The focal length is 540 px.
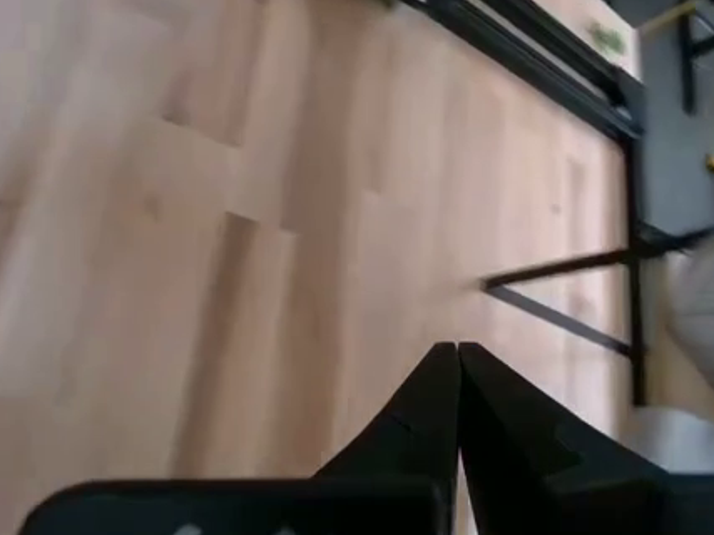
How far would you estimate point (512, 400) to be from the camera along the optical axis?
0.076 metres

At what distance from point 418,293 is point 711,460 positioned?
0.208 m

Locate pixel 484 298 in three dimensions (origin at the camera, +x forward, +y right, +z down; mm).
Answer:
(418, 100, 24)

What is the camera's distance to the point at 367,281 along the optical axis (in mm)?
363

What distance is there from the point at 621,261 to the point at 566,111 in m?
0.279

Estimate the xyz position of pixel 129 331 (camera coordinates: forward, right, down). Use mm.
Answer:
(280, -112, 32)

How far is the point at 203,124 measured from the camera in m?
0.324

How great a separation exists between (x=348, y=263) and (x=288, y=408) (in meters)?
0.100

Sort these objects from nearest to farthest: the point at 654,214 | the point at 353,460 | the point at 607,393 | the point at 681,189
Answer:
the point at 353,460, the point at 607,393, the point at 654,214, the point at 681,189

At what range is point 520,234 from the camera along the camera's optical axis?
459 millimetres

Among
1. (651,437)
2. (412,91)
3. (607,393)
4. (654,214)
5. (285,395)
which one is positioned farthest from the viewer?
(654,214)

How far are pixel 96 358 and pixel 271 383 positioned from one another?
90 mm

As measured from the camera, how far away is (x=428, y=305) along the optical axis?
387 millimetres

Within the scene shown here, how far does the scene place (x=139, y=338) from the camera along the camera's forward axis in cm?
28.1

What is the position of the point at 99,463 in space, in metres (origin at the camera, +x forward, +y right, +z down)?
(0.260, -0.118, 0.091)

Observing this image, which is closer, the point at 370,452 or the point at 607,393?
the point at 370,452

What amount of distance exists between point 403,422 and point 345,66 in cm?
36.0

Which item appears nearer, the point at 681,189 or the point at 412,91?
the point at 412,91

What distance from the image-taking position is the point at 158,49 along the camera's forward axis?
1.045 feet

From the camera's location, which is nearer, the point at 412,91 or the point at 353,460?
the point at 353,460

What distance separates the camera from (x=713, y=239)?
253 millimetres

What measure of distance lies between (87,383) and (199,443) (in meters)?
0.061

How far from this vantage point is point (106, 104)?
11.69 inches
